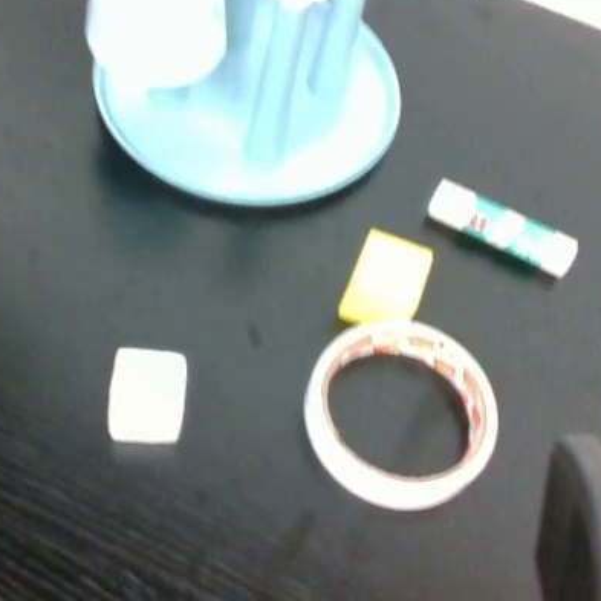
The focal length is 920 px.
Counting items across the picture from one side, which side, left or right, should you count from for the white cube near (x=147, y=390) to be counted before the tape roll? left
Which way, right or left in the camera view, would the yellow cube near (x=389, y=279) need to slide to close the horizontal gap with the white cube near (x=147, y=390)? left
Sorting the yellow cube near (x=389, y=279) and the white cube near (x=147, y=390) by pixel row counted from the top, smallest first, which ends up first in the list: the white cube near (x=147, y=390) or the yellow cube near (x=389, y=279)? the yellow cube
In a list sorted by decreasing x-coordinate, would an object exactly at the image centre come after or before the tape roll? after
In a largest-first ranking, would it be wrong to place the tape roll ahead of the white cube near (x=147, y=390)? no
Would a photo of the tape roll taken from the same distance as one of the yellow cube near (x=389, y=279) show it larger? yes
